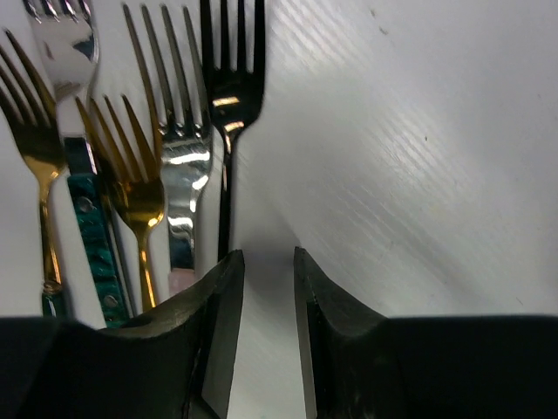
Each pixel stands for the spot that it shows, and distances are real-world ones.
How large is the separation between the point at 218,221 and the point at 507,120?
0.12 metres

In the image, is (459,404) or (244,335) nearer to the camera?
(459,404)

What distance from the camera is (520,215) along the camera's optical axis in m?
0.14

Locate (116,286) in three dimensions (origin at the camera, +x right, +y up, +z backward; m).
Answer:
(-0.073, -0.033, -0.152)

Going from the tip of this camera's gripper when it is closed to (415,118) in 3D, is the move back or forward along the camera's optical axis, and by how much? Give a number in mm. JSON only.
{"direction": "back", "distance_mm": 20}

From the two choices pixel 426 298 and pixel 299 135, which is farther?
pixel 426 298

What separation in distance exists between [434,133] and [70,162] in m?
0.14

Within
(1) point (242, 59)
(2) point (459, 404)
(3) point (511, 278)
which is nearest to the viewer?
(2) point (459, 404)

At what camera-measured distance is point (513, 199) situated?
0.14 m

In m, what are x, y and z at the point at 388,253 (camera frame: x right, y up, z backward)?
(0.046, -0.018, -0.148)

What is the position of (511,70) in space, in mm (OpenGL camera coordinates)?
(83, 51, -122)

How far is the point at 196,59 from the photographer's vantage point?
0.13 metres

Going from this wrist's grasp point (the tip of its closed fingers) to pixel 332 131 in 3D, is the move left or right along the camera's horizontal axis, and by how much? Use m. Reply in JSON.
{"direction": "right", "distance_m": 0.025}

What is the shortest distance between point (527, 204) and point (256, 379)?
0.15 meters

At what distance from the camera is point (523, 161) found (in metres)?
0.13

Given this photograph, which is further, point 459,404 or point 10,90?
point 10,90

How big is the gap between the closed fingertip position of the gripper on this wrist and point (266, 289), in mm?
18

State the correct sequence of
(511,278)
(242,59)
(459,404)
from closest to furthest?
1. (459,404)
2. (242,59)
3. (511,278)

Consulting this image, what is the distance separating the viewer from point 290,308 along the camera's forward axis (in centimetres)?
16.0

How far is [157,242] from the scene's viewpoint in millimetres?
151

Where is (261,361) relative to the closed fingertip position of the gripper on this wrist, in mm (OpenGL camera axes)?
(-4, -56, -22)

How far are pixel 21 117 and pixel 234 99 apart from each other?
8.6 cm

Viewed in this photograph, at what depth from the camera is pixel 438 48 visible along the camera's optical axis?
12.1 cm

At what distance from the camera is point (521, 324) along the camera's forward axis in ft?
0.11

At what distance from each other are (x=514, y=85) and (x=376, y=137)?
2.04 inches

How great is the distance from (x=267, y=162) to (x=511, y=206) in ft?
0.33

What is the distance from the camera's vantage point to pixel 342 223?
14.5cm
